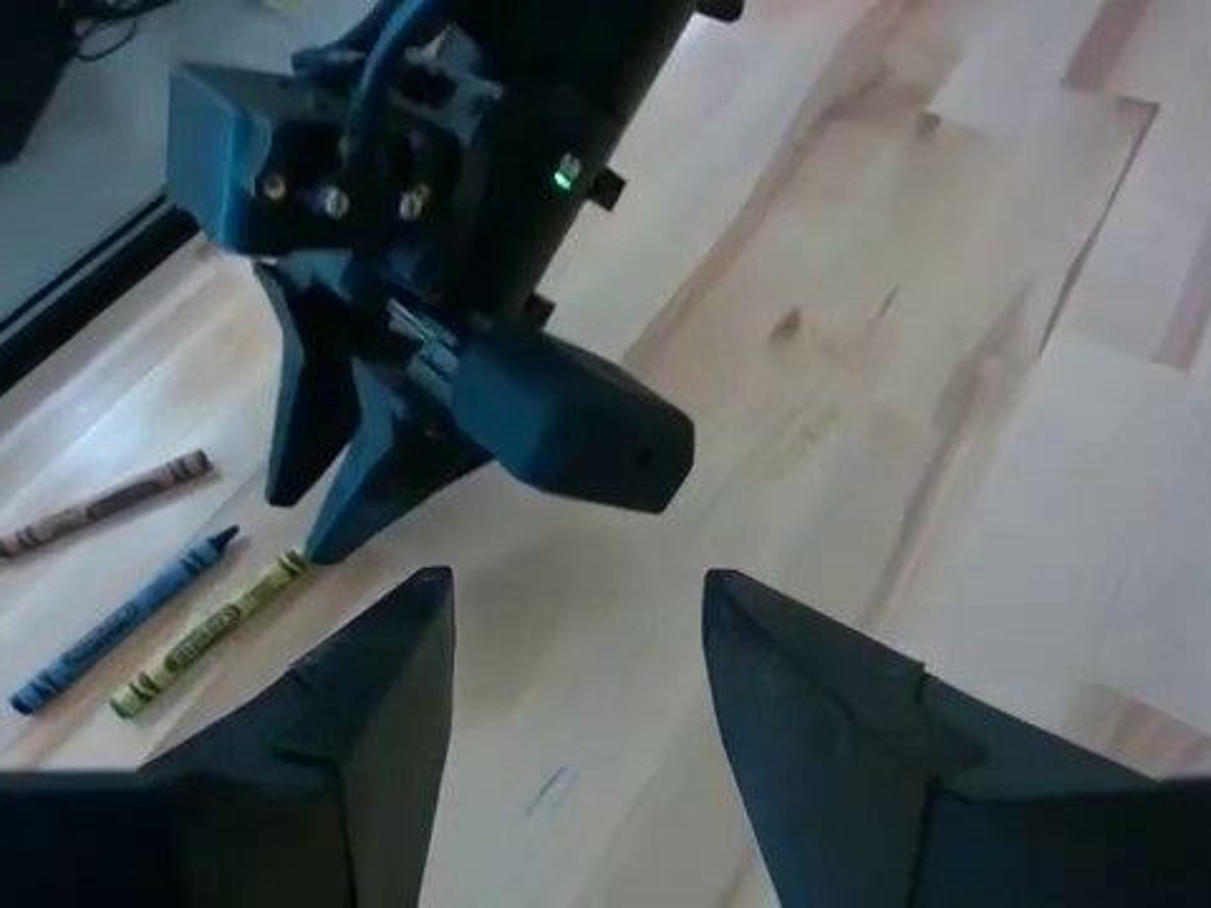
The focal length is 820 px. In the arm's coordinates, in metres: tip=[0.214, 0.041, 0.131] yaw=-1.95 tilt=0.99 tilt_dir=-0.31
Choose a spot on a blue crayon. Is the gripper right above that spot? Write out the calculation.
Blue crayon: at (54, 679)
Where the gripper would land: (599, 836)
Offset right in the image: about -0.177 m
Offset up in the image: about 0.052 m
Image right, in the arm's axes = (cos(yaw), sin(yaw)) = (cos(-1.95), sin(-1.95)) = (-0.370, -0.929)
Image up, in the arm's axes = (-sin(yaw), cos(yaw)) = (0.929, -0.370)
Move = offset right * image right + offset up * image up = -0.177 * (-0.370, -0.929) + 0.052 * (0.929, -0.370) = (0.114, 0.145) m
Target = tip + move = (0.214, 0.041) + (0.114, 0.145) = (0.328, 0.186) m
Length of the move = sqrt(0.114^2 + 0.145^2) = 0.184 m
Lined up (within 0.02 m)? 0.184 >= 0.02, so no
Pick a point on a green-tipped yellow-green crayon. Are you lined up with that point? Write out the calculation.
Green-tipped yellow-green crayon: at (155, 679)
Where the gripper would land: (599, 836)
Offset right in the image: about -0.142 m
Offset up in the image: about 0.051 m
Image right, in the arm's axes = (cos(yaw), sin(yaw)) = (cos(-1.95), sin(-1.95)) = (-0.370, -0.929)
Image up, in the arm's axes = (-sin(yaw), cos(yaw)) = (0.929, -0.370)
Move = offset right * image right + offset up * image up = -0.142 * (-0.370, -0.929) + 0.051 * (0.929, -0.370) = (0.100, 0.113) m
Target = tip + move = (0.214, 0.041) + (0.100, 0.113) = (0.314, 0.154) m
Length of the move = sqrt(0.100^2 + 0.113^2) = 0.151 m
Lined up (within 0.02 m)? 0.151 >= 0.02, so no
